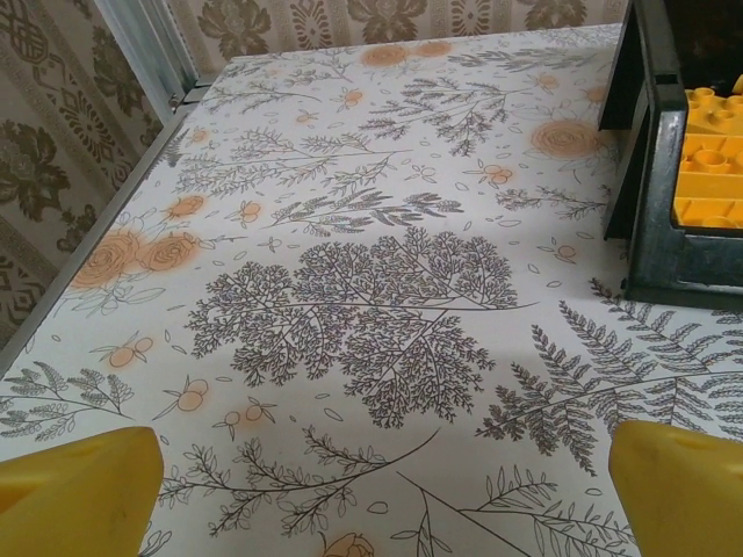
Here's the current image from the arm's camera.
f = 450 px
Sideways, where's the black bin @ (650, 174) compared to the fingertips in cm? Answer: Right: 9.1 cm.
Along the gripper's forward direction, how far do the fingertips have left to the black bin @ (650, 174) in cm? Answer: 8.3 cm.
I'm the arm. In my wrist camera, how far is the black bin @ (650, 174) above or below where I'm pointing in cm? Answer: Up: 3.7 cm.
